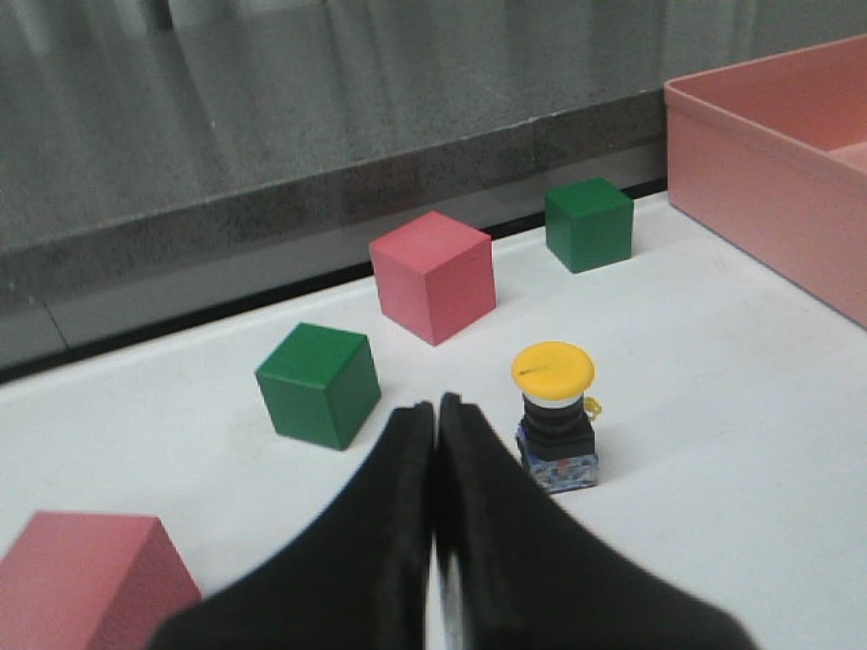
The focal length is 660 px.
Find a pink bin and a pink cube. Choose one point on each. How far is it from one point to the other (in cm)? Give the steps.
Pink bin: pixel (766, 132), depth ≈ 42.3 cm
Pink cube: pixel (431, 263), depth ≈ 42.5 cm
Difference across the image ≈ 22.7 cm
Depth difference = 42.5 - 42.3 = 0.2 cm
Total distance = sqrt(difference across the image^2 + depth difference^2) = sqrt(22.7^2 + 0.2^2) = 22.7 cm
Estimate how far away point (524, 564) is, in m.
0.069
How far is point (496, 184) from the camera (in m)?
0.523
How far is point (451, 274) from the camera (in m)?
0.432
